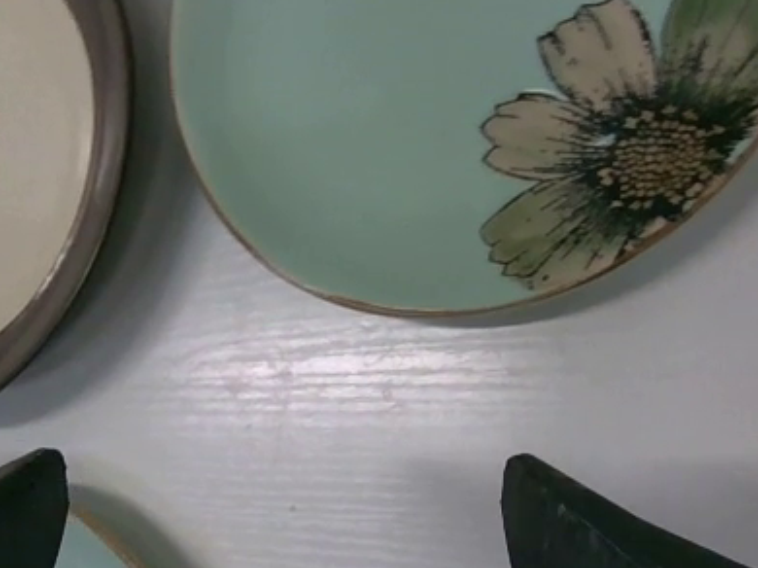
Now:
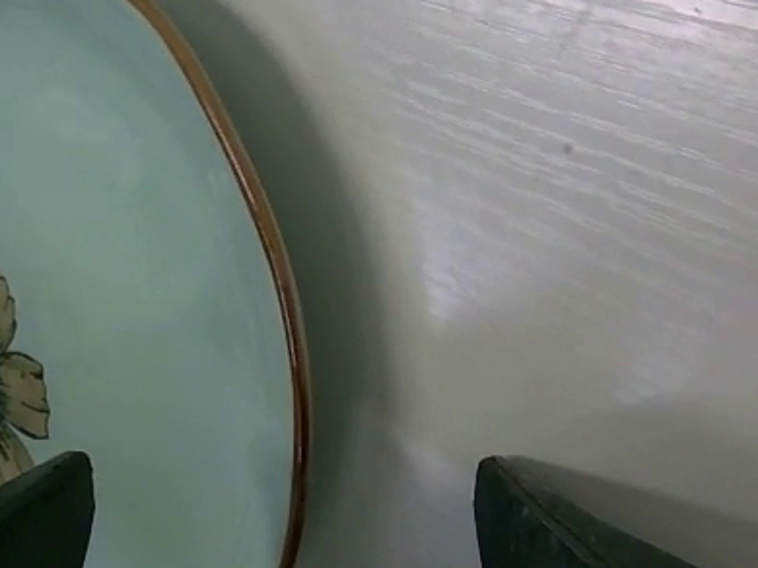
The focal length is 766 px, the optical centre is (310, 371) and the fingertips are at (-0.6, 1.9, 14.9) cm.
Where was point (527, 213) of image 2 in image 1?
[287, 543]
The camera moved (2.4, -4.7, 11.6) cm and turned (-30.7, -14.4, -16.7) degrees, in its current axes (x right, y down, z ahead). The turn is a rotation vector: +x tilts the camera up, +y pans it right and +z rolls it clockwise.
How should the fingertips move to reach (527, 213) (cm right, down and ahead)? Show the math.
Match in image 1: (287, 543)
Lens distortion: small
With the camera's turn undone = (287, 543) rotated by (30.7, 14.4, 16.7) degrees = (498, 140)
Disparity in y = 140 - 213 = -73 px
Pixels from centre = 140 - 371 = -231 px
Depth = (focal length * move down - pixels from centre * move ahead) / disparity = (766 * (-4.7) - (-231) * 11.6) / (-73) = (-3600.2 - (-2679.6)) / (-73) = -920.6 / (-73) = 12.6 cm
Right of the camera = (x - centre x) * depth / focal length = (527 - 310) * 12.6 / 766 = 3.6 cm
Down from the camera = (y - centre y) * depth / focal length = (213 - 371) * 12.6 / 766 = -2.6 cm
Offset = (right, down, depth) - fingertips = (3.6, -2.6, 12.6) - (-0.6, 1.9, 14.9) = (4.2, -4.5, -2.3) cm
Between the fingers? no
